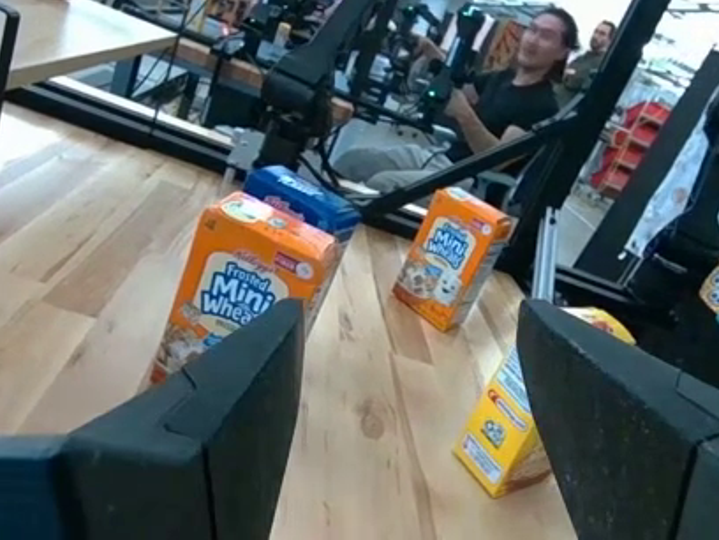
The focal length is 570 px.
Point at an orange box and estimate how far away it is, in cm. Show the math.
Location: (466, 228)
Edges: (421, 316), (479, 200)
Span in the image = √((479 - 421)² + (316 - 200)²) = 130 px
Actual span ≈ 13.1 cm
Distance from the camera = focal length · actual span / span in the image = 570 · 13.1 / 130 = 57.4 cm
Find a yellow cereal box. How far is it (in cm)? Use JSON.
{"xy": [497, 450], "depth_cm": 37.3}
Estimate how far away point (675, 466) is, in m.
0.061
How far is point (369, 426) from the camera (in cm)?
39.4
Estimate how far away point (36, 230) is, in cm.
45.2
